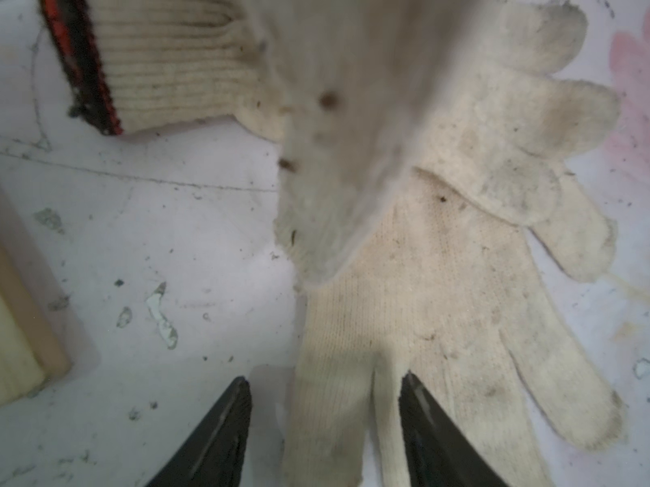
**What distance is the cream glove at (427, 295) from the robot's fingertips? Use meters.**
0.054 m

